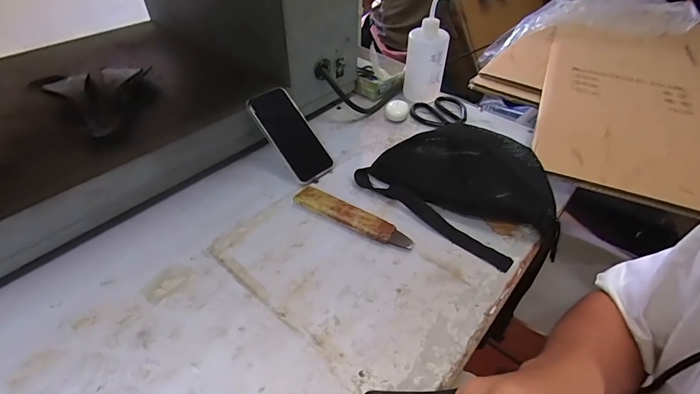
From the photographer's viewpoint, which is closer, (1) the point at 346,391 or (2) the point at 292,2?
(1) the point at 346,391

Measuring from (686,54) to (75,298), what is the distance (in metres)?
1.187

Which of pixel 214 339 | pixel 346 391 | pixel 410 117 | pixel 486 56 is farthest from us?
pixel 486 56

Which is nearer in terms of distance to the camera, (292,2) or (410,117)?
(292,2)

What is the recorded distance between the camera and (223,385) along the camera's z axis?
0.370 meters

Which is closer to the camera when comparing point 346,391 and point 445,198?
point 346,391

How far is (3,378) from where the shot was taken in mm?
374

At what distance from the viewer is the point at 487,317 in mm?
422

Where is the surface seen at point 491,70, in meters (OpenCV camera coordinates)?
(0.295, -0.264, 0.762)

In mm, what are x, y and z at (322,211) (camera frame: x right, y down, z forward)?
(-39, 22, 530)

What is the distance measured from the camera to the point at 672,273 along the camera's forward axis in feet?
1.103

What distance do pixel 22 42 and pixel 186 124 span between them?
601mm

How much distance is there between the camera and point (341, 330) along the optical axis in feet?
1.356

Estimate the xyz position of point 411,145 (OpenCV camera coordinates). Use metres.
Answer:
(0.095, -0.079, 0.563)

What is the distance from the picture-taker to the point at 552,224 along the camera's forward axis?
483mm

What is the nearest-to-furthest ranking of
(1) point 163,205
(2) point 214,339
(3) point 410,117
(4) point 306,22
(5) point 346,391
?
(5) point 346,391
(2) point 214,339
(1) point 163,205
(4) point 306,22
(3) point 410,117

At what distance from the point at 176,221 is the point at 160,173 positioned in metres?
0.072

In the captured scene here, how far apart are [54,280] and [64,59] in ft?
1.632

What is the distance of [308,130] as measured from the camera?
0.619 meters

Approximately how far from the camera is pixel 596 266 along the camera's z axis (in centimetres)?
84.4

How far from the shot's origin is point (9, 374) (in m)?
0.376

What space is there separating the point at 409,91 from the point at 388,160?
24.6 cm

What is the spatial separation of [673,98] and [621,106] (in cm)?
10.9
